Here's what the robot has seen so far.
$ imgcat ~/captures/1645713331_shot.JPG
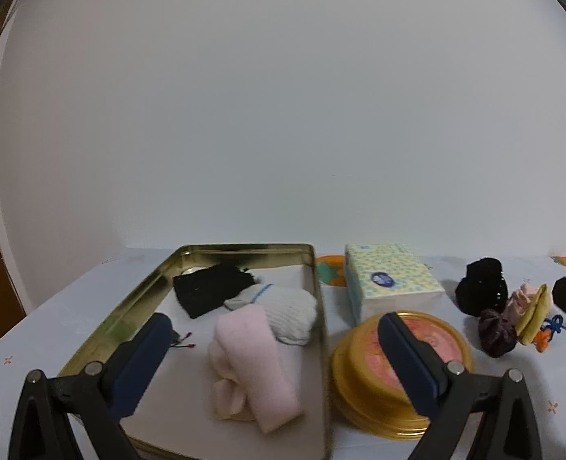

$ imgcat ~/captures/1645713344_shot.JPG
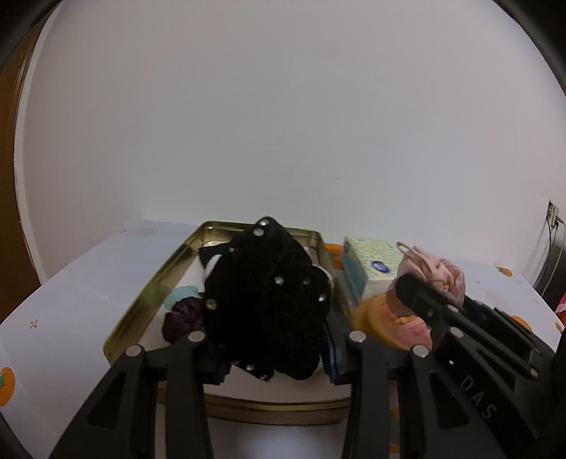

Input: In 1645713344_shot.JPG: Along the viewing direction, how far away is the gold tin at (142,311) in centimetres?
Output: approximately 16.6cm
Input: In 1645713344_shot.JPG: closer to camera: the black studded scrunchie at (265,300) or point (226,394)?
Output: the black studded scrunchie at (265,300)
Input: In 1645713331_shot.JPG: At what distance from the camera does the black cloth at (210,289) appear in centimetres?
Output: approximately 27.1cm
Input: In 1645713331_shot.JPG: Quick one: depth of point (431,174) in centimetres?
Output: approximately 34.4cm
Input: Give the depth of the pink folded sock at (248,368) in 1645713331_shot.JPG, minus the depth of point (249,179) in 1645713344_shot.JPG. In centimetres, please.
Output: -24.2cm
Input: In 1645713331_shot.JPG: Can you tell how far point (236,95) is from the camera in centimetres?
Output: approximately 34.4cm
